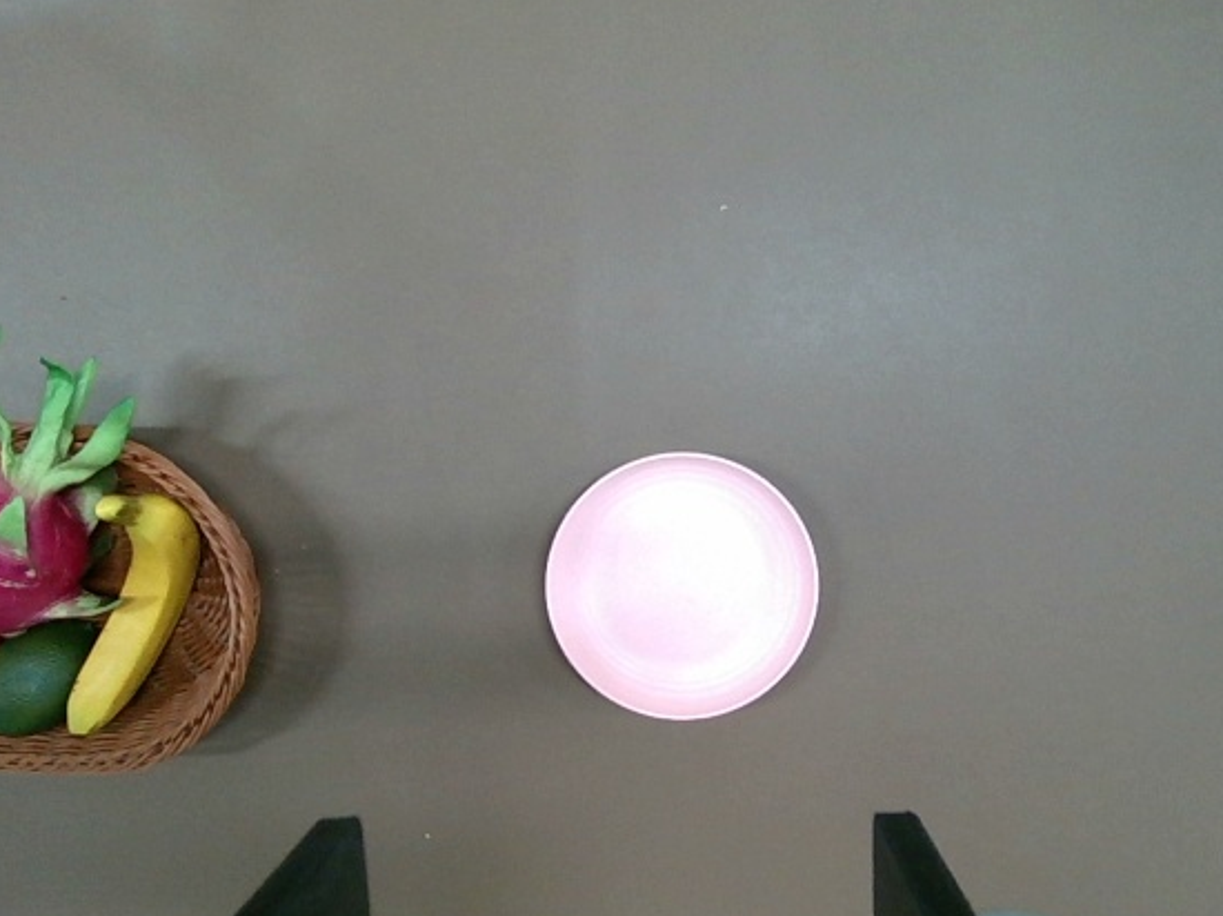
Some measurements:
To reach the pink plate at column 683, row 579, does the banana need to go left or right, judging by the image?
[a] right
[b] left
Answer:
[a]
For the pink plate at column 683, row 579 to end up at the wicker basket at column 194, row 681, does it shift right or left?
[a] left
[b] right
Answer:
[a]
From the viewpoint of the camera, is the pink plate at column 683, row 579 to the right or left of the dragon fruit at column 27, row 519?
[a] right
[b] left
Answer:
[a]
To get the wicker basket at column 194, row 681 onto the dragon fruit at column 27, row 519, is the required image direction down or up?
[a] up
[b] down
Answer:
[a]
